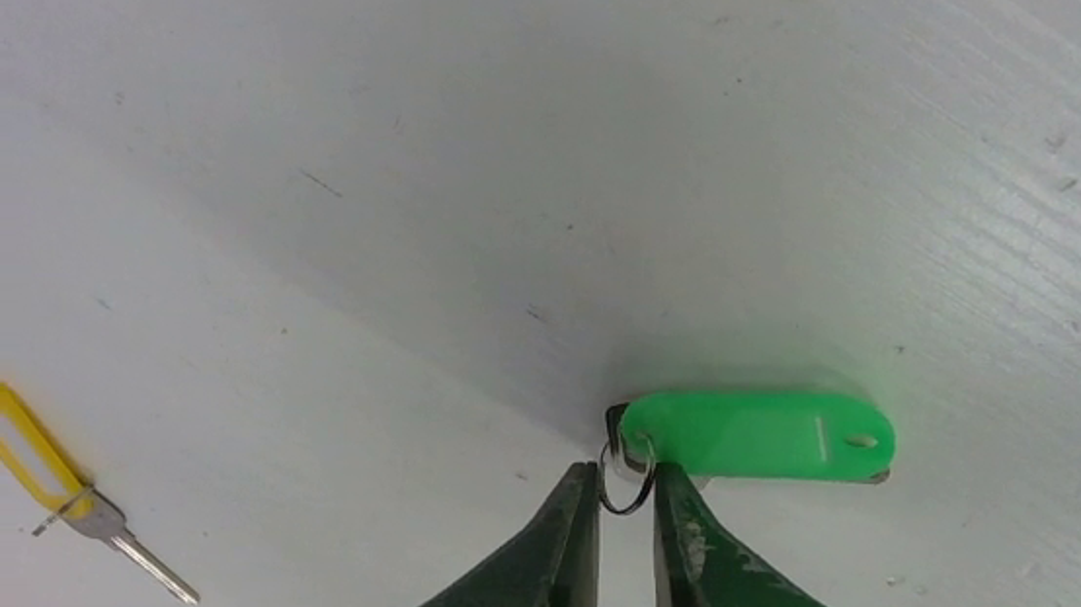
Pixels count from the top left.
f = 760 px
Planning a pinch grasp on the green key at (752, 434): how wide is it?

0.6in.

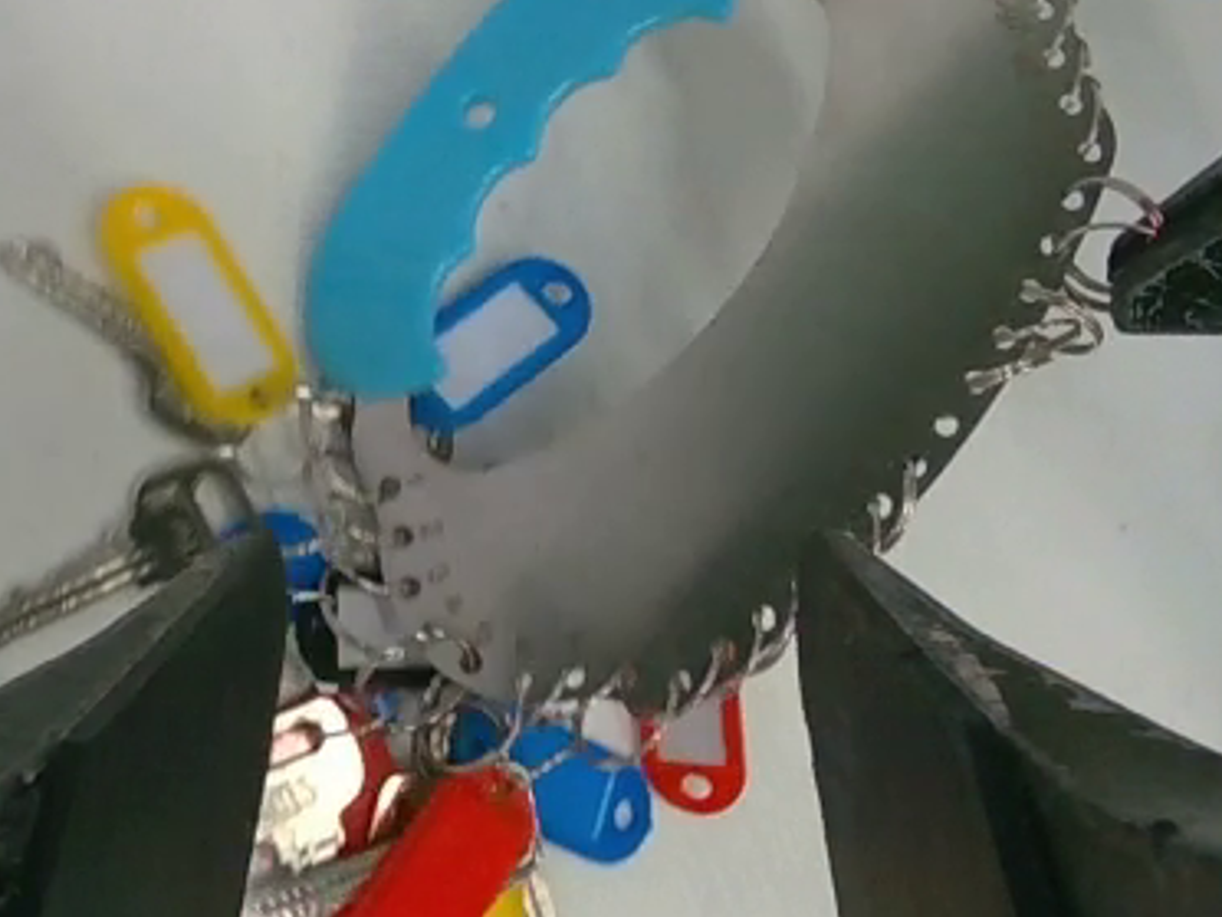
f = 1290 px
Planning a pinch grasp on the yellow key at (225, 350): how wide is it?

0.8in.

